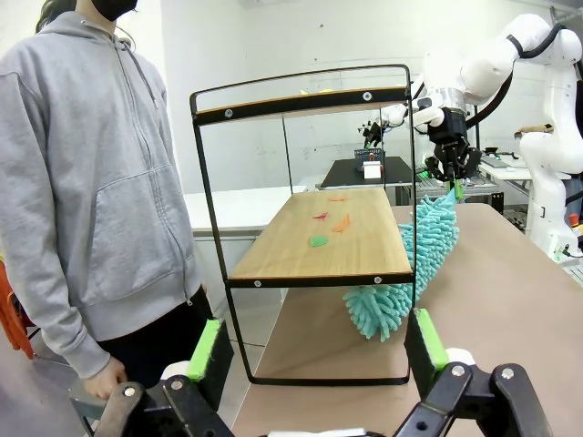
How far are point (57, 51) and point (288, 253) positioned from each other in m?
0.467

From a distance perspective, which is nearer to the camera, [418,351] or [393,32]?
[418,351]

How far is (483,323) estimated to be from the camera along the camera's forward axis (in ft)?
1.470

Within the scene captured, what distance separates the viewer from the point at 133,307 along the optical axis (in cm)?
50.2

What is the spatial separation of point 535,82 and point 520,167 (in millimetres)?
1751

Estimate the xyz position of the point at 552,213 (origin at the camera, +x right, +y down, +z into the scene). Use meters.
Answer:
(0.753, -0.064, 0.769)

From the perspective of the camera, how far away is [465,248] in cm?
70.3

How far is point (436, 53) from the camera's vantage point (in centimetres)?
58.8

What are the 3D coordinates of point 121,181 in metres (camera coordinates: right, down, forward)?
(-0.287, -0.087, 0.478)

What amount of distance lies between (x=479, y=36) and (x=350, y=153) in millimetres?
1974

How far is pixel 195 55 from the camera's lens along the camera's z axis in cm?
199.8

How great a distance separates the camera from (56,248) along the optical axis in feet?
1.330

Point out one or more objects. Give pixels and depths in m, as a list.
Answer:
- shelf (301, 251): 0.401 m

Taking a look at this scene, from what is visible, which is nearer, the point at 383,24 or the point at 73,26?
the point at 73,26

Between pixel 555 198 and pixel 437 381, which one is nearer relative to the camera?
pixel 437 381

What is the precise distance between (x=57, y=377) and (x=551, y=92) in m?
2.568

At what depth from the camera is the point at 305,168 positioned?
11.354ft

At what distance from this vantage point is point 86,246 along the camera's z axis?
1.428 ft
